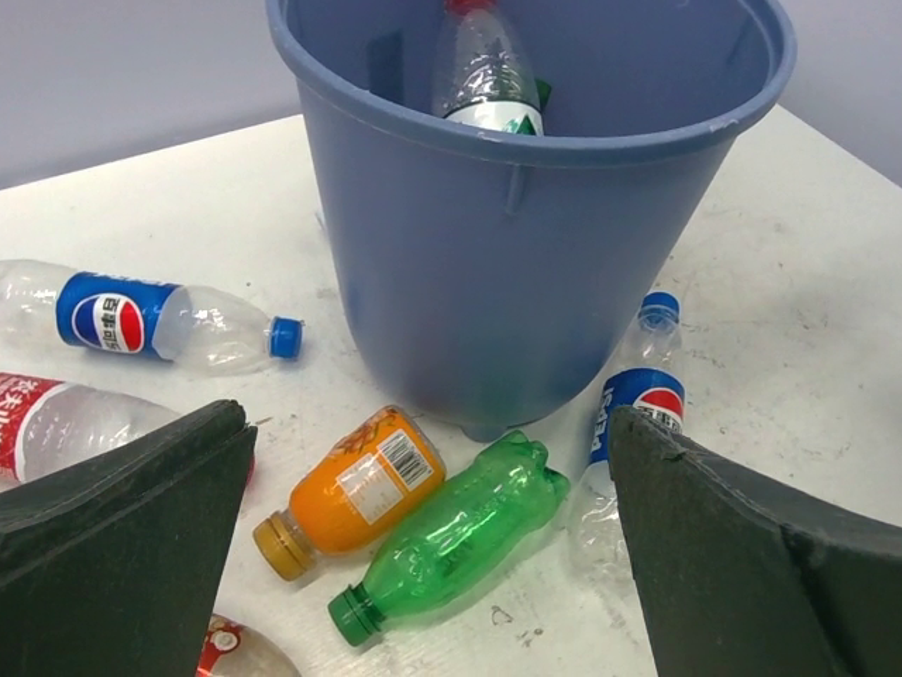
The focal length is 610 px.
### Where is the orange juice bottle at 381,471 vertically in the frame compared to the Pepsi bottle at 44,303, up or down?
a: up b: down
b

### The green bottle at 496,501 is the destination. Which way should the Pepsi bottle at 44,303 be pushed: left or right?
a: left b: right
b

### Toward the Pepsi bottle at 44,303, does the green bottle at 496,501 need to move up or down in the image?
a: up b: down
a

